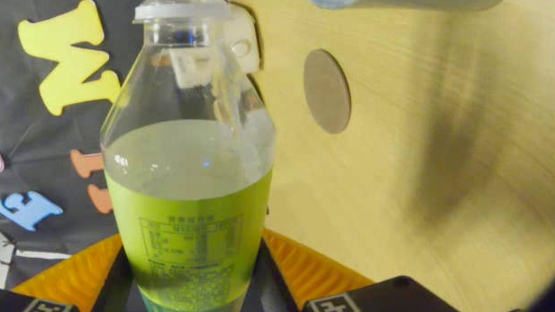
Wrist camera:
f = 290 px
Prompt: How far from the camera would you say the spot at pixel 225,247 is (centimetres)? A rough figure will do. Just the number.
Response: 10

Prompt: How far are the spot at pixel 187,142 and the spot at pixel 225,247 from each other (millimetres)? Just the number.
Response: 48

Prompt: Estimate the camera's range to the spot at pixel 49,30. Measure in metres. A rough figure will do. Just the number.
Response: 0.52

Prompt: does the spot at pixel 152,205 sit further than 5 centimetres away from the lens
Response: yep

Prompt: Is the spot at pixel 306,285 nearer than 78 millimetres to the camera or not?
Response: nope

